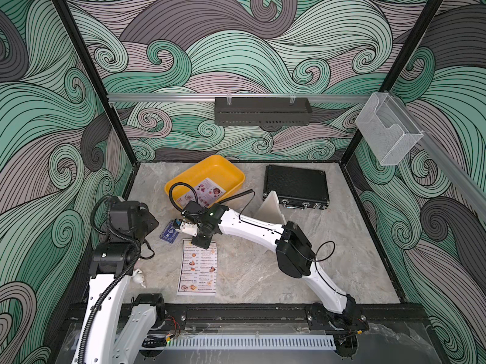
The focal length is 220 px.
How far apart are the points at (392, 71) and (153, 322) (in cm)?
122.7
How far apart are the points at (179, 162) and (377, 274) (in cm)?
104.5
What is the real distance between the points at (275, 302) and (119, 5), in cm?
115.8
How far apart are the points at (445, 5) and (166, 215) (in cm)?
125.6
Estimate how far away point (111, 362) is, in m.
0.40
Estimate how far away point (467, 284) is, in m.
0.63
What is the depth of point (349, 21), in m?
0.78
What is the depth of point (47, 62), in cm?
68.7
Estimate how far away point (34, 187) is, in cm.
63.9
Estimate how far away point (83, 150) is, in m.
0.86
